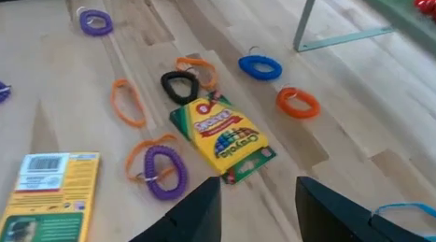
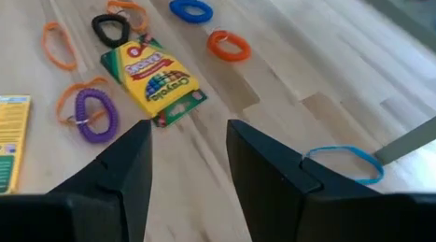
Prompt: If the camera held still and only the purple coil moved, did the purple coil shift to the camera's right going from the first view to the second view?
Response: no

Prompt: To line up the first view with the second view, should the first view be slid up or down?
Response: up

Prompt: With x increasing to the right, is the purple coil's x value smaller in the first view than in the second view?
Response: no

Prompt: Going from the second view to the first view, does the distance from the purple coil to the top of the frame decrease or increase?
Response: increase

